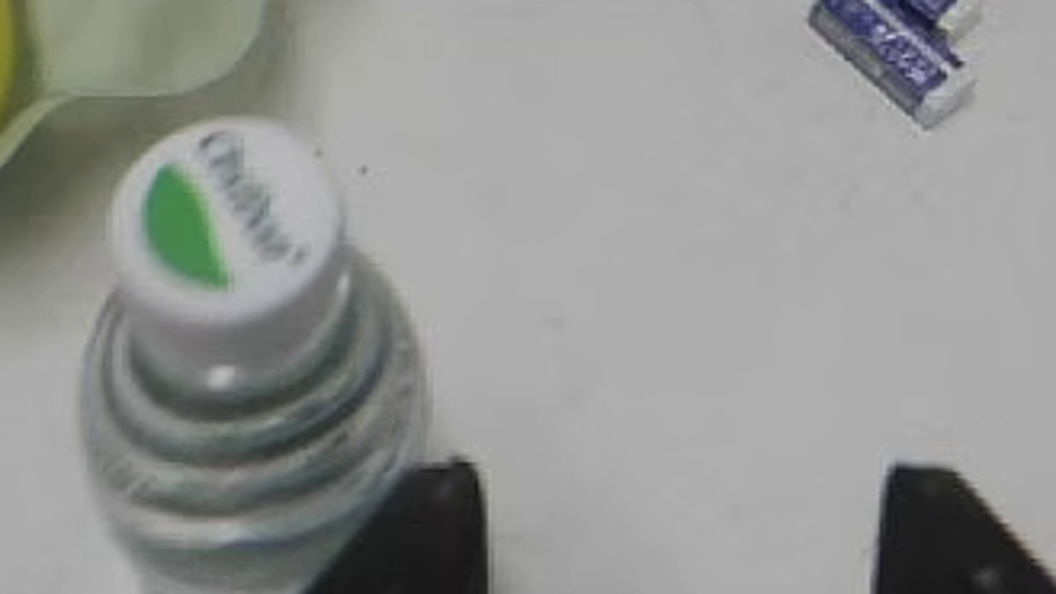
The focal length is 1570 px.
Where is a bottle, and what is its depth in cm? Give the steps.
Position in the image: (255, 399)
Edge pixels: (89, 456), (396, 302)
Span in pixels = √((396 - 89)² + (456 - 302)²) = 343 px
Physical span ≈ 5.6 cm
Depth = focal length × physical span / span in pixels = 1570 × 5.6 / 343 = 25.6 cm
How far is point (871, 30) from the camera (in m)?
0.45
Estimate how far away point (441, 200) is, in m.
0.41
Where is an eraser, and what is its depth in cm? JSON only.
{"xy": [906, 62], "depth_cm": 44.1}
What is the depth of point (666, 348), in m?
0.40
